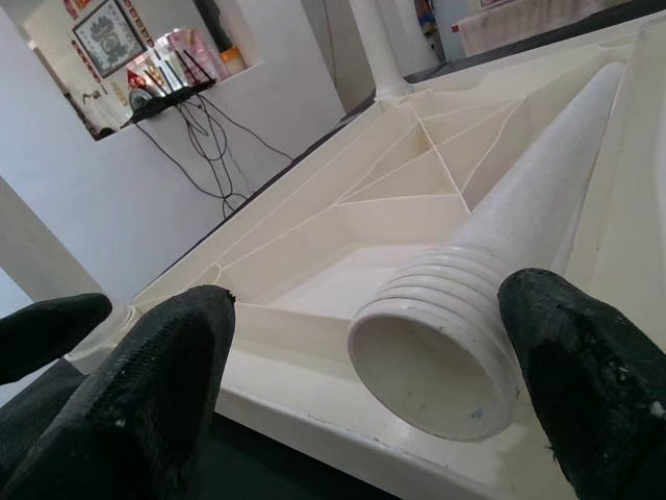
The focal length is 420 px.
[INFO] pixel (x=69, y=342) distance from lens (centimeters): 21.7
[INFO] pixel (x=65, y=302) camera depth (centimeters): 21.8
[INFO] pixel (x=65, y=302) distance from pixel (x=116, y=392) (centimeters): 18.9
